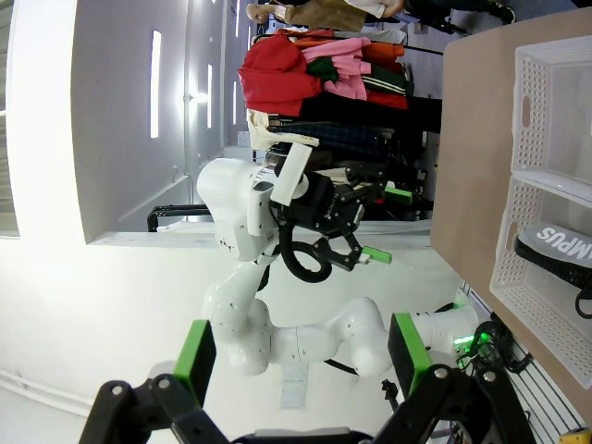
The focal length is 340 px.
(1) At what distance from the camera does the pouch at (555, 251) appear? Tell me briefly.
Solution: From the lens, the pouch at (555, 251) is about 0.38 metres away.
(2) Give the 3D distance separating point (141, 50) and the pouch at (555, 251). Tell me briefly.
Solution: The distance of point (141, 50) from the pouch at (555, 251) is about 3.23 metres.
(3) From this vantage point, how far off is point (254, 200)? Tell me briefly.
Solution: From where the picture was taken, point (254, 200) is about 0.46 metres away.
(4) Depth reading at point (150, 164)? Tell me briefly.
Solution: Point (150, 164) lies at roughly 2.96 metres from the camera.
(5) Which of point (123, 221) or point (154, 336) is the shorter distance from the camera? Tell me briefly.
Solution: In the comparison between point (123, 221) and point (154, 336), the closer to the camera is point (154, 336).
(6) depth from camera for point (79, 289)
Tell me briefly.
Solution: Point (79, 289) has a depth from the camera of 1.84 metres.
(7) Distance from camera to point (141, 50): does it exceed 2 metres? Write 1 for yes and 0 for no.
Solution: 1
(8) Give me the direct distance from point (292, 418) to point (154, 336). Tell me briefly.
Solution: Between point (292, 418) and point (154, 336), the distance is 1.03 metres.
